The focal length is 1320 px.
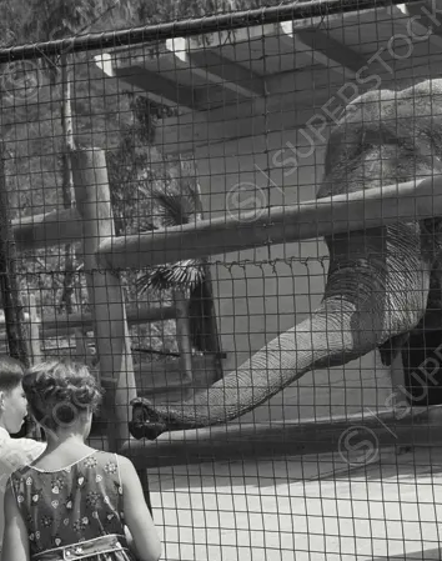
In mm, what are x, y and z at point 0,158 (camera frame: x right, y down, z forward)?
(-760, -421, 4659)

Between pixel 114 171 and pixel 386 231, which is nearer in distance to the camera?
pixel 386 231

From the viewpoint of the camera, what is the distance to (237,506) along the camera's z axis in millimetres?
9044

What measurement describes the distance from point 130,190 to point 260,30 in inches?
482

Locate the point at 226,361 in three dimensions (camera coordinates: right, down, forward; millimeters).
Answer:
(62, 890, 14435)

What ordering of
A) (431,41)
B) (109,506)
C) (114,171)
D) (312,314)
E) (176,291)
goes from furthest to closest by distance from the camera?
(114,171)
(176,291)
(431,41)
(312,314)
(109,506)

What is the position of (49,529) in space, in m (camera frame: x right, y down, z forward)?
(-0.41, 0.59, 3.16)

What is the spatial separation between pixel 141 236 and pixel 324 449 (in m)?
1.03

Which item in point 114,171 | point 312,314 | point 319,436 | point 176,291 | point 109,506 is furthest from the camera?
point 114,171

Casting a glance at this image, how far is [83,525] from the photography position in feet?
10.3

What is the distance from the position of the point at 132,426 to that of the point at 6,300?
2.04ft

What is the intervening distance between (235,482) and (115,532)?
722 centimetres

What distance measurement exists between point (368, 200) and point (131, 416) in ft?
3.68

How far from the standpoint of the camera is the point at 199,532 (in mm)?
8237

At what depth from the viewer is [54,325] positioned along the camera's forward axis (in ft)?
39.5

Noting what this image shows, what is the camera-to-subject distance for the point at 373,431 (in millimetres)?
4580

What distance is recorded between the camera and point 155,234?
4807 millimetres

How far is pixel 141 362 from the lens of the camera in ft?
53.7

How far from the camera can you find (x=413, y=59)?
11346 mm

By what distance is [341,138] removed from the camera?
259 inches

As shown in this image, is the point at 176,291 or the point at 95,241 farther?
the point at 176,291

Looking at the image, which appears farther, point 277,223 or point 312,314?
point 312,314

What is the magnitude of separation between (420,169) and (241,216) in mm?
1859
